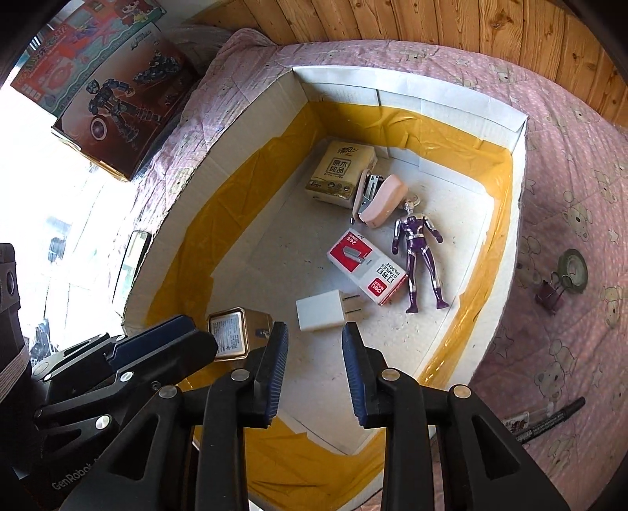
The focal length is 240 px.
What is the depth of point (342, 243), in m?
0.227
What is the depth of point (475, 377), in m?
0.165
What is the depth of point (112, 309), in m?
0.381
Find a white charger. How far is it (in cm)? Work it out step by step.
Pixel: (321, 311)
Edges: (297, 315), (360, 303)
Span in the image = √((360 - 297)² + (315 - 303)²) = 64 px
Real span ≈ 5.9 cm
Distance = focal length × real span / span in the image = 240 × 5.9 / 64 = 22.1 cm
